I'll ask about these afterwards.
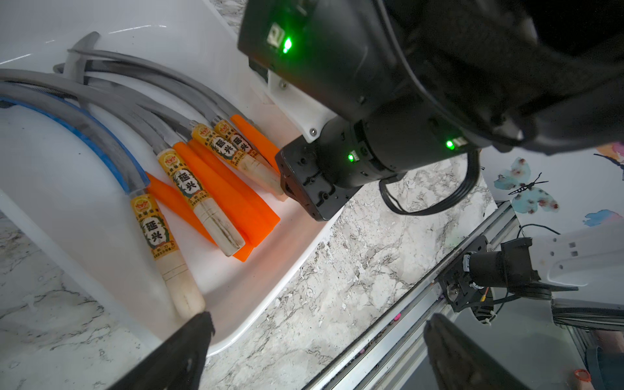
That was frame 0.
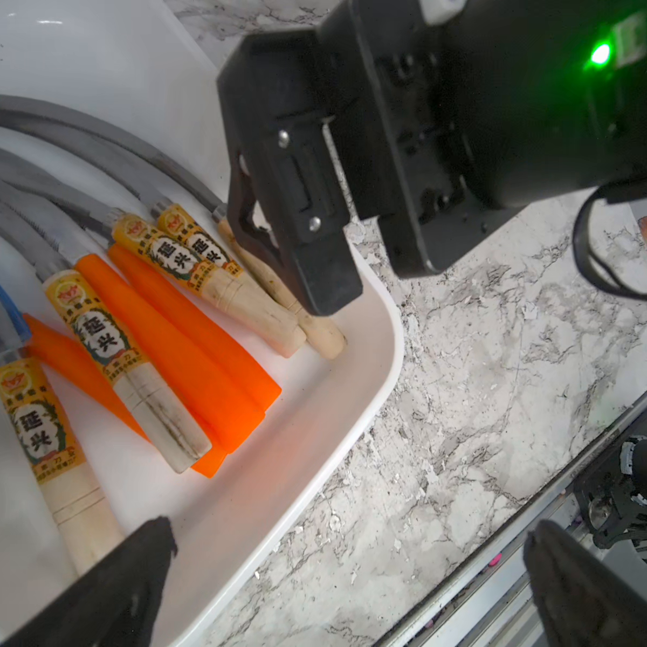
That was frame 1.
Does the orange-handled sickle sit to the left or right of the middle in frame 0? left
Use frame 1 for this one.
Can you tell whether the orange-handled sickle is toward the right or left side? left
